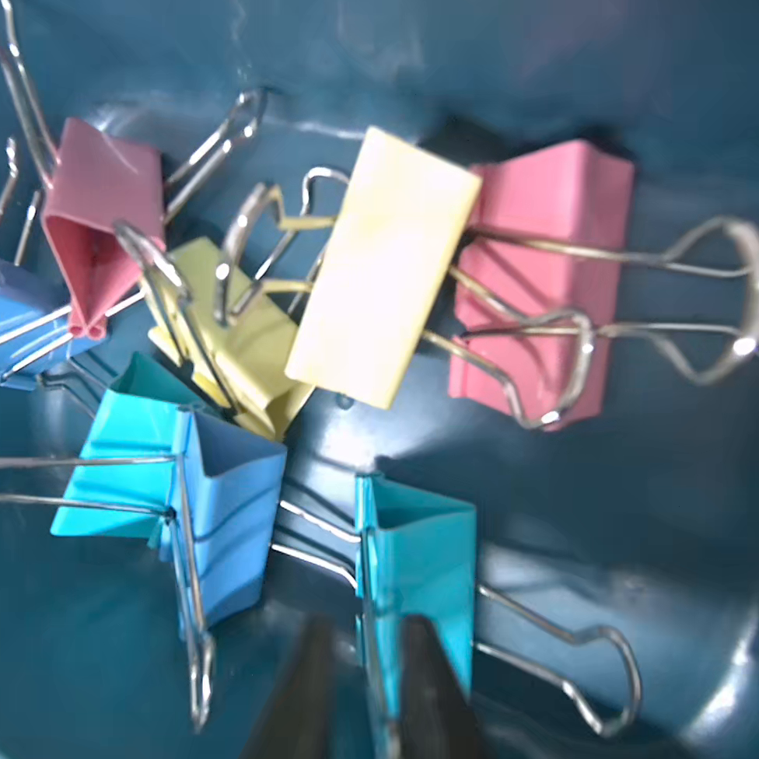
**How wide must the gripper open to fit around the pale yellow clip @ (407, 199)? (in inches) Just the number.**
1.0

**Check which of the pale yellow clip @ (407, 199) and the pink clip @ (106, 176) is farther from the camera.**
pink clip

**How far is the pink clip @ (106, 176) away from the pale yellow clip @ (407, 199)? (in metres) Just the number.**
0.081

